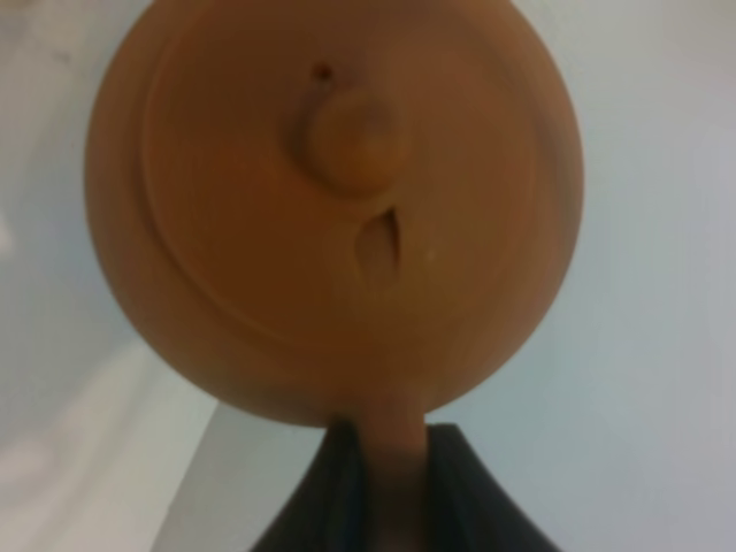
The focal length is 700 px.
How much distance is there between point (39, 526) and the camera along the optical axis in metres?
0.24

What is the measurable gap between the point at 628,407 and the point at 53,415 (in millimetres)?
273

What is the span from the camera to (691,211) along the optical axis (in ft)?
1.14

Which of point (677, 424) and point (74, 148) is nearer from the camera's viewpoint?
point (74, 148)

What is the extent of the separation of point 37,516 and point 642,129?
29.9 cm

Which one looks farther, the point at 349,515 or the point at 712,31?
the point at 712,31

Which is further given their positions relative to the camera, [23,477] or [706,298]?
[706,298]

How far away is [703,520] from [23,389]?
35.4 cm

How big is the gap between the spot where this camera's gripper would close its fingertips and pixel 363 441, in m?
0.02

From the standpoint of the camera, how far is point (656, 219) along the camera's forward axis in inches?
13.50

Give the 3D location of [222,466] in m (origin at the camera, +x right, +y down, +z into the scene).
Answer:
(-0.074, 0.094, 0.350)

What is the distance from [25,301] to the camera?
198mm

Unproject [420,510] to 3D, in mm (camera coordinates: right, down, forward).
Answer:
(7, 33, 101)

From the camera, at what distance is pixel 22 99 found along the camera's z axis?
0.17 metres

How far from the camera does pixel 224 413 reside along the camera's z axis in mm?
339

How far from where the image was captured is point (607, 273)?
1.129ft

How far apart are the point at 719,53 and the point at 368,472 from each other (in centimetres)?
31.2

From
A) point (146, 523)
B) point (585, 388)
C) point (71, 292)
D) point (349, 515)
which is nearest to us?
point (349, 515)

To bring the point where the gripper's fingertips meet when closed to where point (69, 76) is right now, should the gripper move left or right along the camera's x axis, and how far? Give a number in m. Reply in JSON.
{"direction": "left", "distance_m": 0.080}

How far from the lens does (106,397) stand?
9.78 inches

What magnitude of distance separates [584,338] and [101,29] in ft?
0.86

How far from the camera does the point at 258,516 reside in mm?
364

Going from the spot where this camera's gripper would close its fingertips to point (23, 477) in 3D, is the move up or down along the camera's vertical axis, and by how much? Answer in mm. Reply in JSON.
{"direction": "down", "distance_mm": 34}

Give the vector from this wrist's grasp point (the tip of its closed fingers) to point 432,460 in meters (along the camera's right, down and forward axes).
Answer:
(0.007, -0.003, -0.018)

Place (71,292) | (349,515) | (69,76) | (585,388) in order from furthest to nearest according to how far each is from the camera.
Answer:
(585,388)
(71,292)
(69,76)
(349,515)

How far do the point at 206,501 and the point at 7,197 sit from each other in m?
0.22

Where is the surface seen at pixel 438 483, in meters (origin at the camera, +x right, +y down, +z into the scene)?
(0.009, 0.028, 0.097)
